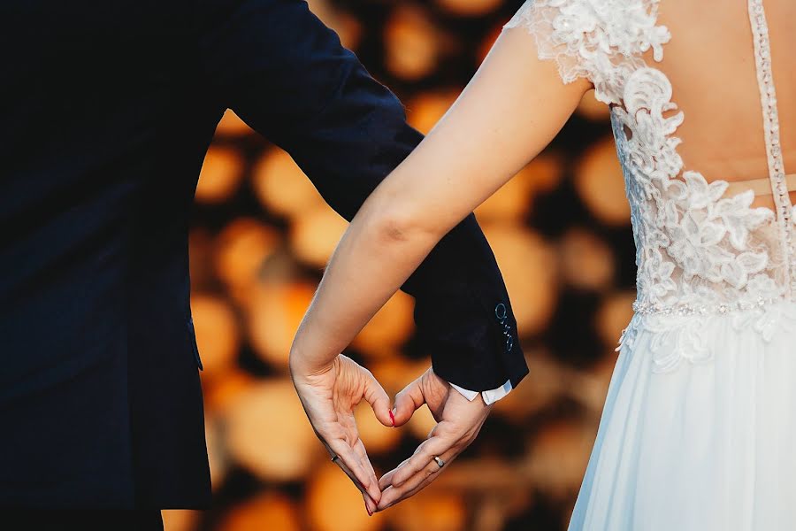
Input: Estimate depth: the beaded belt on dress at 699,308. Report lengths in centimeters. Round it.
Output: about 141 centimeters
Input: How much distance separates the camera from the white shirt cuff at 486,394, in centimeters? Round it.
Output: about 154 centimeters
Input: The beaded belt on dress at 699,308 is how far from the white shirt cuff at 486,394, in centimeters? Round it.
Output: about 26 centimeters
